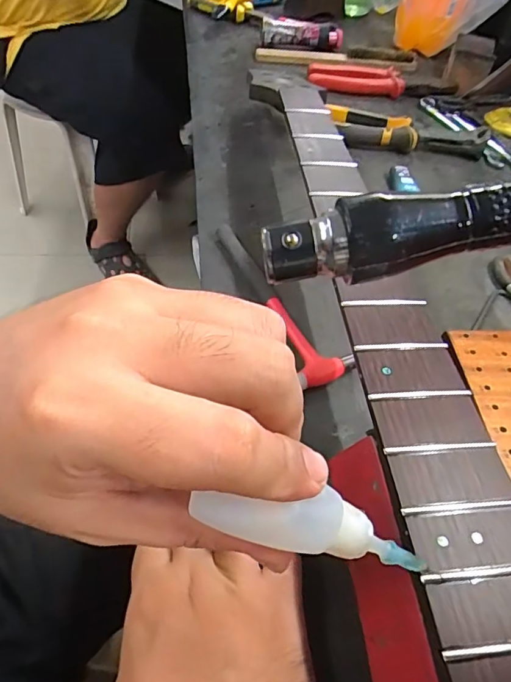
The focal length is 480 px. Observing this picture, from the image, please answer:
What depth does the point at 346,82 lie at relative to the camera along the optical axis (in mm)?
637

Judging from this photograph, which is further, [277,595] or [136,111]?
[136,111]

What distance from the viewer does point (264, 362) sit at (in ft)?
0.451

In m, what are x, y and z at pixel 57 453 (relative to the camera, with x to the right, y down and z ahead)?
(-0.052, 0.030, 0.125)

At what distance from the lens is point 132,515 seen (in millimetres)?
155

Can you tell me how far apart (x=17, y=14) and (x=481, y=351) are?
119.7 cm

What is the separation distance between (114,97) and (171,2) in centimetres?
39.9

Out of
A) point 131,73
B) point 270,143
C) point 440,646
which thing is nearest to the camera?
point 440,646

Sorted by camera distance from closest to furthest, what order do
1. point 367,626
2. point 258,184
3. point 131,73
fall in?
point 367,626
point 258,184
point 131,73

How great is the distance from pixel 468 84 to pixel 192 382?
2.345 ft

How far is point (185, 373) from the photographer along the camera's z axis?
13.4 centimetres

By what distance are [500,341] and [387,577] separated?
217 mm

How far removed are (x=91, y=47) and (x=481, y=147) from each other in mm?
984

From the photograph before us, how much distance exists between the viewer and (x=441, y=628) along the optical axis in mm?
171

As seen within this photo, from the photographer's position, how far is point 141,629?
8.56 inches

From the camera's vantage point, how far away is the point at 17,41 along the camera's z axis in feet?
3.431

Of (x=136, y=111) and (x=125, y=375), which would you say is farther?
(x=136, y=111)

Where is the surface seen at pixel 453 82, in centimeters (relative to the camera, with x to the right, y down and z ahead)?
(27.8, -36.3, 67.0)

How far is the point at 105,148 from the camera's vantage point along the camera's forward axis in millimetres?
1202

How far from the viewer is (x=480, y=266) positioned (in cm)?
43.6

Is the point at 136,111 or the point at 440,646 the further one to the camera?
the point at 136,111

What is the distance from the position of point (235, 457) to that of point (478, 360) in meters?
0.271

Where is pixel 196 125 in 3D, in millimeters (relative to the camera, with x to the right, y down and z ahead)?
(-69, -253, 563)
